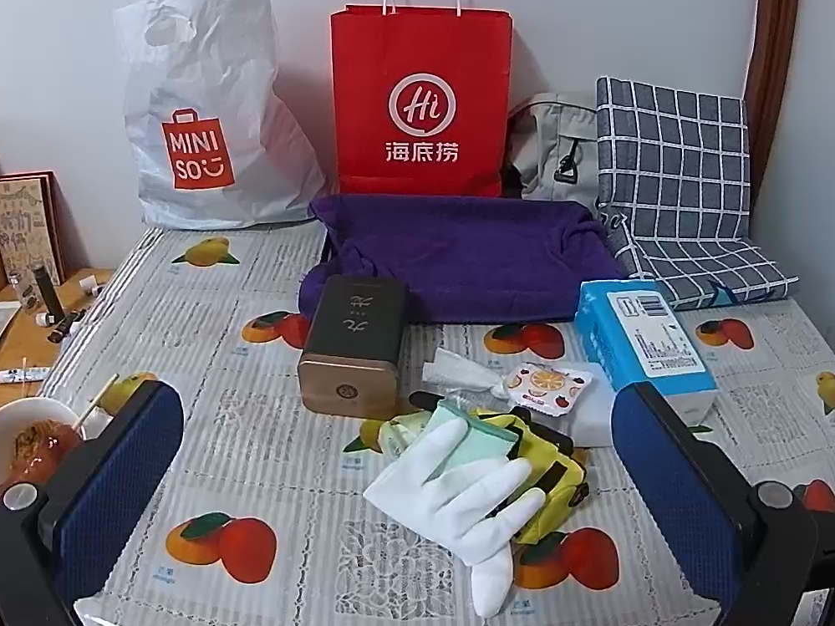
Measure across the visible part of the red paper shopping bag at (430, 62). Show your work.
Real size ≈ 22.4 cm
Opposite edges: (332, 60), (509, 64)
Size in pixels = √((509 − 332)² + (64 − 60)²) = 177 px
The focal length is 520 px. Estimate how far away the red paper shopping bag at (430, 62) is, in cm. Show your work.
Depth = focal length × real size ÷ size in pixels = 520 × 22.4 ÷ 177 = 65.8 cm
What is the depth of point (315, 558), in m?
0.303
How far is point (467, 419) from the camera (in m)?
0.341
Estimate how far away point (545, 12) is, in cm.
69.3
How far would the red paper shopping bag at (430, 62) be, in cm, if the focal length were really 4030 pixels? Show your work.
Depth = focal length × real size ÷ size in pixels = 4030 × 22.4 ÷ 177 = 510.0 cm
